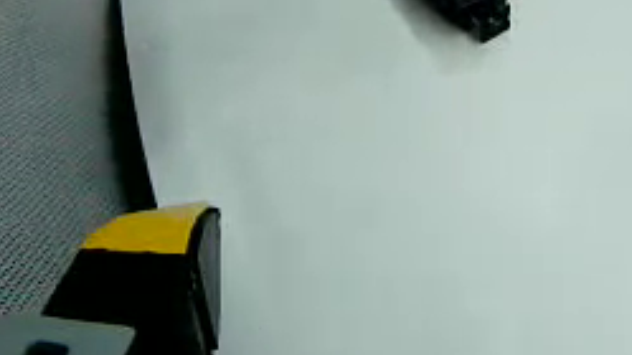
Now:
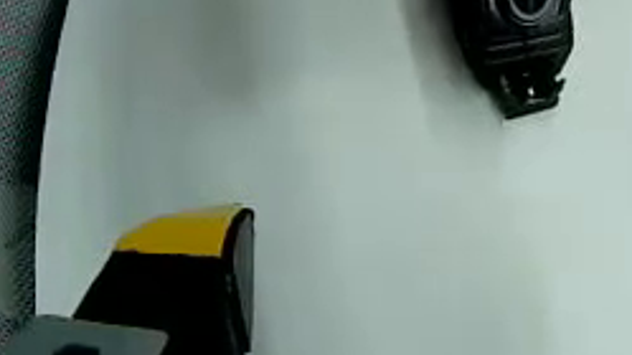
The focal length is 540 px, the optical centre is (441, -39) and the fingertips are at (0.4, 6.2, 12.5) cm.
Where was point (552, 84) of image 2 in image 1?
[503, 11]
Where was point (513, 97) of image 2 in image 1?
[482, 27]
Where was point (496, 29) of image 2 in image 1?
out of view
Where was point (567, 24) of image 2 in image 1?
out of view
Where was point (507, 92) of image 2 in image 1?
[477, 25]
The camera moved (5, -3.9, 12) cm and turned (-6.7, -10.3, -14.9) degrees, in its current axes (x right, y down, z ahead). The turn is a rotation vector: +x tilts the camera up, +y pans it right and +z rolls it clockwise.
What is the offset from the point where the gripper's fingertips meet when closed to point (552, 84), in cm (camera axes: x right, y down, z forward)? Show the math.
Same point in image 1: (503, 11)
Lens distortion: small
Corrected for the turn = (503, 11) rotated by (6.7, 10.3, 14.9) degrees = (595, -24)
Shift in y = -24 - 84 = -108 px
Pixels from centre = -24 - (-39) = 15 px
Depth = (focal length * move down - pixels from centre * move ahead) / shift = (540 * (-3.9) - 15 * 12) / (-108) = (-2106 - 180) / (-108) = -2286 / (-108) = 21.2 cm
Right of the camera ≈ 4.5 cm
Down from the camera ≈ 5.0 cm
Offset = (right, down, depth) - fingertips = (4.5, 5.0, 21.2) - (0.4, 6.2, 12.5) = (4.1, -1.2, 8.7) cm
Is that point where the fingertips would close? no
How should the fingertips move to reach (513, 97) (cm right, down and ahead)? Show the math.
Same point in image 1: (482, 27)
Lens distortion: small
Corrected for the turn = (482, 27) rotated by (6.7, 10.3, 14.9) degrees = (570, -14)
Shift in y = -14 - 97 = -111 px
Pixels from centre = -14 - (-39) = 25 px
Depth = (focal length * move down - pixels from centre * move ahead) / shift = (540 * (-3.9) - 25 * 12) / (-111) = (-2106 - 300) / (-111) = -2406 / (-111) = 21.7 cm
Right of the camera ≈ 3.0 cm
Down from the camera ≈ 5.6 cm
Offset = (right, down, depth) - fingertips = (3.0, 5.6, 21.7) - (0.4, 6.2, 12.5) = (2.6, -0.6, 9.2) cm
Is that point where the fingertips would close? no
